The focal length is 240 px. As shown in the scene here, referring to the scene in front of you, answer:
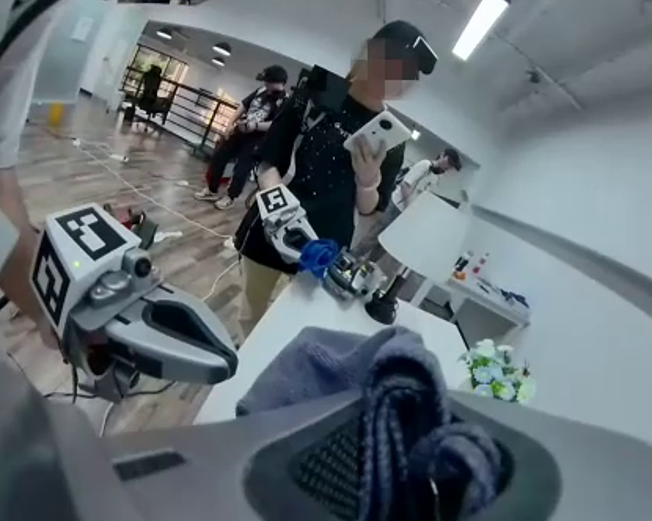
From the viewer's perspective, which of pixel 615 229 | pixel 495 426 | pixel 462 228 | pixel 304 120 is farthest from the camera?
pixel 615 229

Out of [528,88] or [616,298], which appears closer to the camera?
[616,298]

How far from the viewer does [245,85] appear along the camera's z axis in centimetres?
408.3

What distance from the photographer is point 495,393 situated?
0.32 m

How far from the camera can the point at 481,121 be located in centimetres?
301.5

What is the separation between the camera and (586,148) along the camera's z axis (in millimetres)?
1259

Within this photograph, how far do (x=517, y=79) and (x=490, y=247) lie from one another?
2.44 meters

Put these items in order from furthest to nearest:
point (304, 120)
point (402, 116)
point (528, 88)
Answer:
point (402, 116) → point (528, 88) → point (304, 120)

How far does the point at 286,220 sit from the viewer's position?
1.926ft

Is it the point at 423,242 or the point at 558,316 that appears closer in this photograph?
the point at 423,242

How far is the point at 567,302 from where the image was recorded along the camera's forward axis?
113.3cm

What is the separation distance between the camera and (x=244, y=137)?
276.4 cm

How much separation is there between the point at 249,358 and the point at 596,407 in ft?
5.70

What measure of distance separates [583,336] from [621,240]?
72.5 centimetres

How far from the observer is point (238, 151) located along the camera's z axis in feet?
9.56

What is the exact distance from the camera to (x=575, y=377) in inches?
32.84

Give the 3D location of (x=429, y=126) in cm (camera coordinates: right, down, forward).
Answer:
(154.8, -223.1, 329.9)

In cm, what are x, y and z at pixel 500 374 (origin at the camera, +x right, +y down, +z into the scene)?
(32.7, 22.9, 34.6)

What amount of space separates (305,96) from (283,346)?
0.63m

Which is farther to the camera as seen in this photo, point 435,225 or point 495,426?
point 435,225

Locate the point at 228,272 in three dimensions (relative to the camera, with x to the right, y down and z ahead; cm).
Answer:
(-75.5, 8.6, 187.6)

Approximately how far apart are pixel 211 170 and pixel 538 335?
4059mm

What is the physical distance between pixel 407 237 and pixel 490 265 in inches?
100.69
